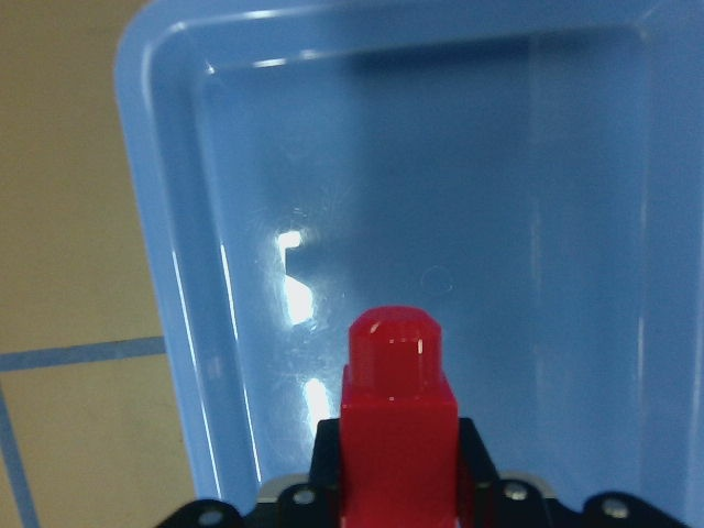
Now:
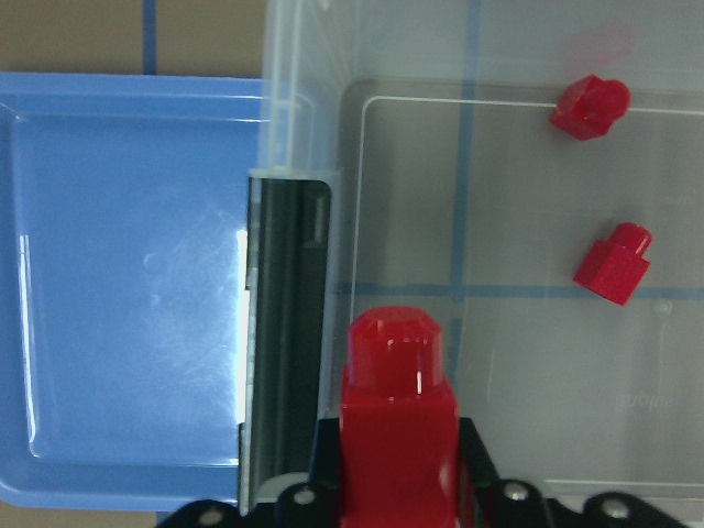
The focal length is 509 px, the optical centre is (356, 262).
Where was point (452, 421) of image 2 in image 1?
on the gripper
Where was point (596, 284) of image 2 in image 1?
out of view
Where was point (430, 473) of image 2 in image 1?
moved
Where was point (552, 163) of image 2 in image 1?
out of view
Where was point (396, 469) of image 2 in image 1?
moved
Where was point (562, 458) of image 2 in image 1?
out of view
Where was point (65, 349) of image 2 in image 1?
hidden
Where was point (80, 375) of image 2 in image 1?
hidden
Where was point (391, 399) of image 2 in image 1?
moved
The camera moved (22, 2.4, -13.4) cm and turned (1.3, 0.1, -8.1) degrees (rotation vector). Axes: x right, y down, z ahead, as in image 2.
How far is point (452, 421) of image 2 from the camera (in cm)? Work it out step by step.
Same point in image 1: it moves with the camera, so can't triangulate
Depth ≈ 13.7 cm
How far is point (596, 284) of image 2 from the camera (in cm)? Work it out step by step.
Same point in image 1: out of view, so can't triangulate
Depth ≈ 36.5 cm
